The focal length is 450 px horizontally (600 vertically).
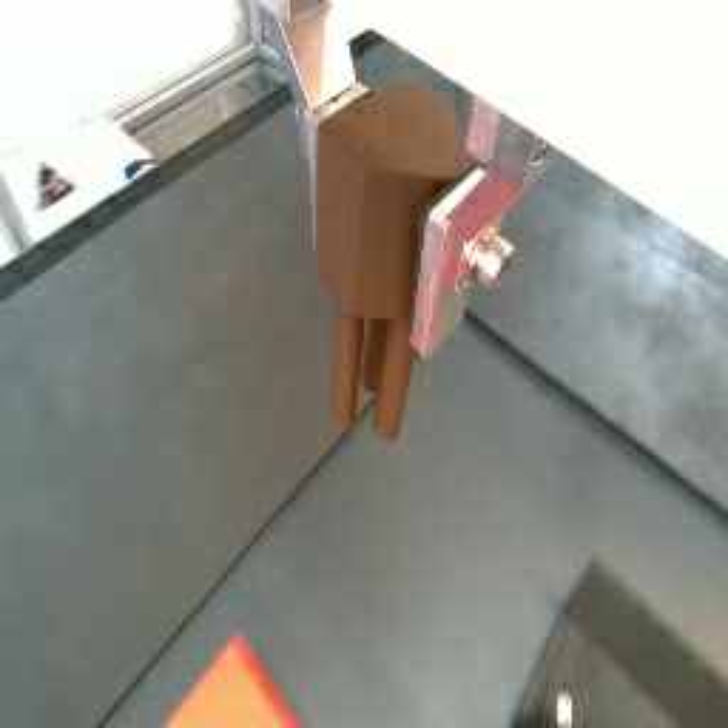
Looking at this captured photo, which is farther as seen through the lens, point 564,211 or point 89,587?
point 564,211

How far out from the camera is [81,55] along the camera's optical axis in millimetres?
653

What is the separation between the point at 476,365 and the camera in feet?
1.486

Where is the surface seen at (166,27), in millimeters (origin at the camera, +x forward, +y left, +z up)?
(736, 316, 426)

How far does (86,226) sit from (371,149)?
0.288 m

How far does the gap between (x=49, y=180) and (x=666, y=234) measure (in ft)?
1.828

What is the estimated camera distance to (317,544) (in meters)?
0.368

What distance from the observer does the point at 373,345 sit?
18.8cm

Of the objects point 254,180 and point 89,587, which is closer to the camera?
point 89,587

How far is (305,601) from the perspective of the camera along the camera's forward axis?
1.138ft

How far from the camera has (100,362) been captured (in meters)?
0.303

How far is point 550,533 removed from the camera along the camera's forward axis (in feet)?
1.214

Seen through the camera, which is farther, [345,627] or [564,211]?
[564,211]

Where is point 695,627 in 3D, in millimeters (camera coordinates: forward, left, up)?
(334, -257, -148)

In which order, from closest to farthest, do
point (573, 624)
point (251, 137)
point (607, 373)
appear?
point (573, 624) → point (251, 137) → point (607, 373)

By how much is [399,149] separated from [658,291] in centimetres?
36.8

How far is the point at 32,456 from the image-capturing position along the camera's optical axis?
0.926ft

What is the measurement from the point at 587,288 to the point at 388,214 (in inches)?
14.22

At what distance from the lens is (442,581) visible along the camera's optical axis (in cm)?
35.3

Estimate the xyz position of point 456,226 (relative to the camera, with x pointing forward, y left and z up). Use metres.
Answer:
(0.109, -0.025, 0.026)

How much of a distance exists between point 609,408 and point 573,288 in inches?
3.56

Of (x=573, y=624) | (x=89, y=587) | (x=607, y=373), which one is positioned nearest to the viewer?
(x=89, y=587)

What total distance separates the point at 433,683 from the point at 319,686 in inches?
3.23
